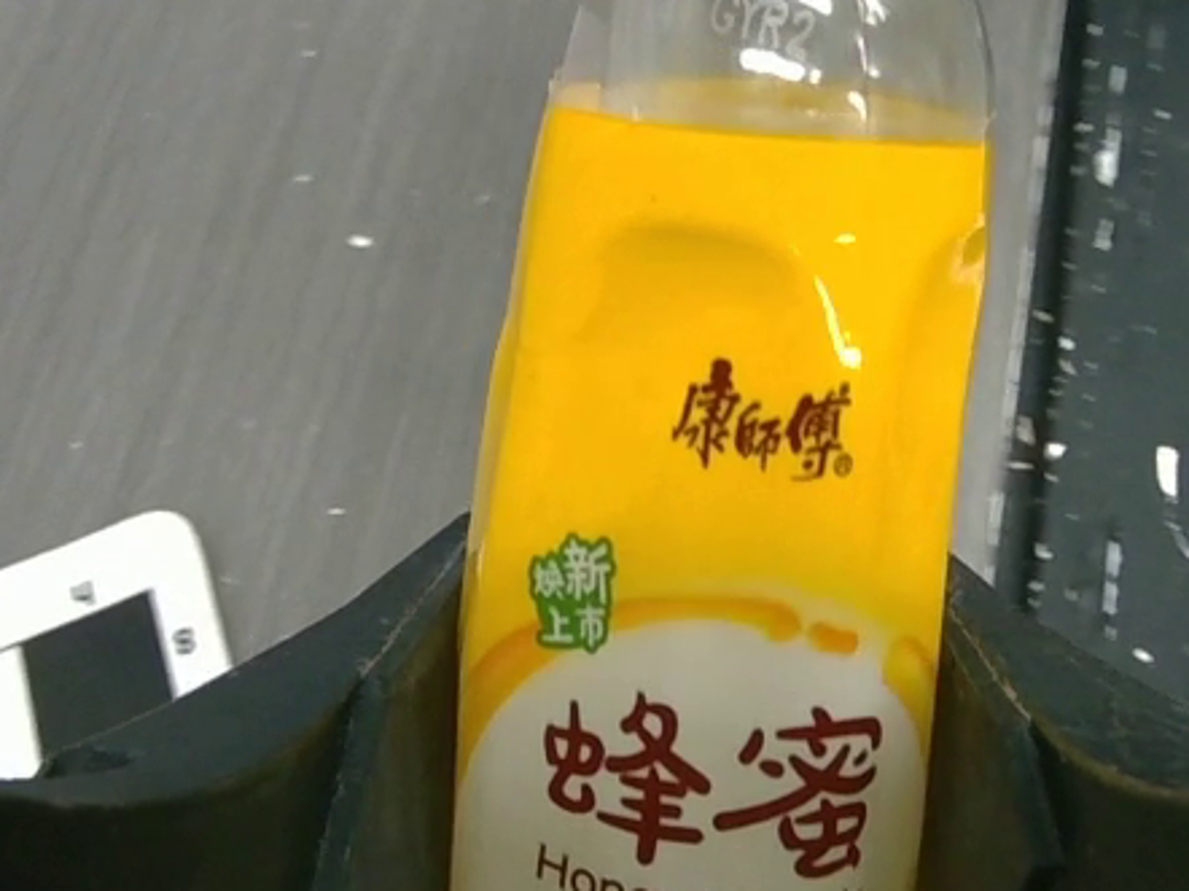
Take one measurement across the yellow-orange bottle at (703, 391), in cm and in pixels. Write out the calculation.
Real span ≈ 3.8 cm
Endpoints: (495, 368), (960, 421)
Span in the image = √((960 − 495)² + (421 − 368)²) = 468 px
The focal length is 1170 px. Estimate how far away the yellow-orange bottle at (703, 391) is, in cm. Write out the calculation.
Distance = focal length × real span ÷ span in the image = 1170 × 3.8 ÷ 468 = 9.5 cm
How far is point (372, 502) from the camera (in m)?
0.312
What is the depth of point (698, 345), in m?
0.088
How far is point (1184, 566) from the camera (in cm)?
29.6
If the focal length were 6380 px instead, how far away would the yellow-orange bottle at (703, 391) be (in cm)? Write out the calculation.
Distance = focal length × real span ÷ span in the image = 6380 × 3.8 ÷ 468 = 51.8 cm
